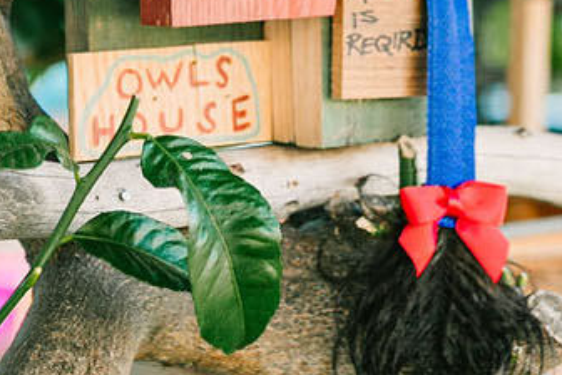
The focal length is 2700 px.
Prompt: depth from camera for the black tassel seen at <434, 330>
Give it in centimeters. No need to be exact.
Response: 91 centimeters

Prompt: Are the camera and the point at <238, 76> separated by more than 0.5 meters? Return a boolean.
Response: true

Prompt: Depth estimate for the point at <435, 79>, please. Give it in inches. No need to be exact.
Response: 38 inches

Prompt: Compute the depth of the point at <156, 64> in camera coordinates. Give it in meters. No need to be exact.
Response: 0.93 meters

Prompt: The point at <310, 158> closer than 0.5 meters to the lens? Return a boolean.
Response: false

